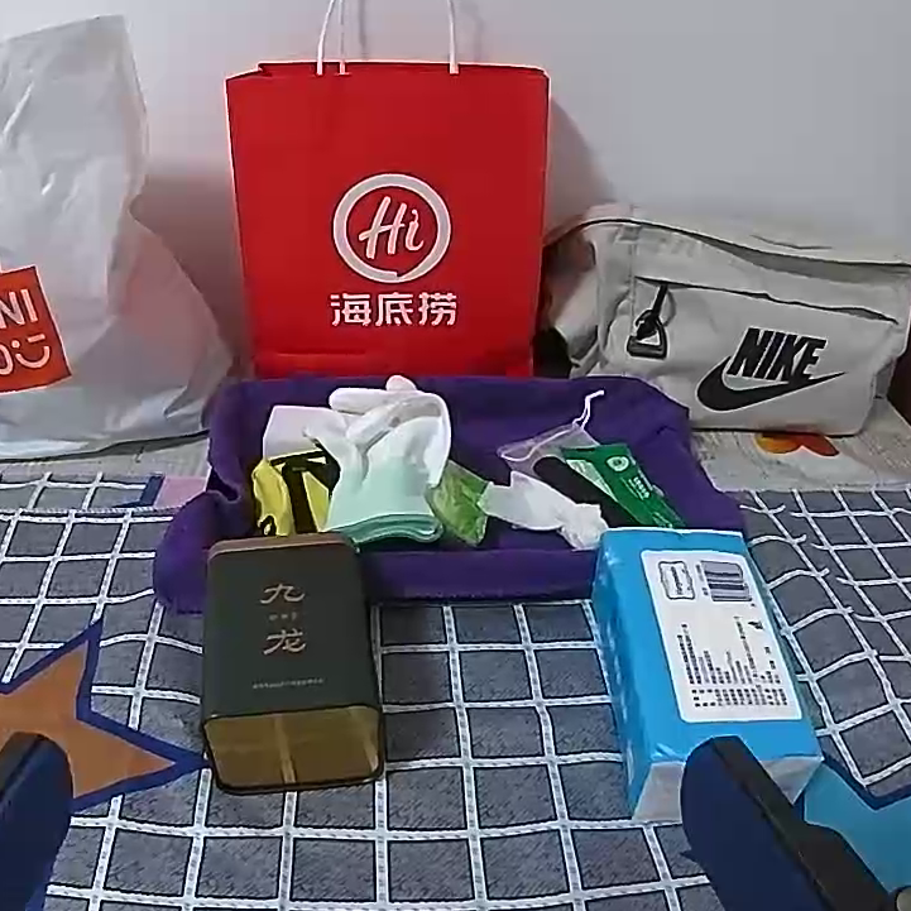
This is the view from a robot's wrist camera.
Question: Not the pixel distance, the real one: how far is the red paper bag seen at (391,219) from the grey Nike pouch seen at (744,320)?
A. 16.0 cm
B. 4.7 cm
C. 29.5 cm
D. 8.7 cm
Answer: C. 29.5 cm

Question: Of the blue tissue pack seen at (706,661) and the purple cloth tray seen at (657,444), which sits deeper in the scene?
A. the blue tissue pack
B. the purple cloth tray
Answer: B. the purple cloth tray

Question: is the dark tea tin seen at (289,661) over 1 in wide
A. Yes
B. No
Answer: A. Yes

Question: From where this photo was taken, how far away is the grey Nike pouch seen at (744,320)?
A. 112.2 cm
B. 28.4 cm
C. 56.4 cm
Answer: C. 56.4 cm

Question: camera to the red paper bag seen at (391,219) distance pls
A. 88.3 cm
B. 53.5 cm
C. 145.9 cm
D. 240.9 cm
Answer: B. 53.5 cm

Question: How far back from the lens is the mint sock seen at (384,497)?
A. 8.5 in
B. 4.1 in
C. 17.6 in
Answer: C. 17.6 in

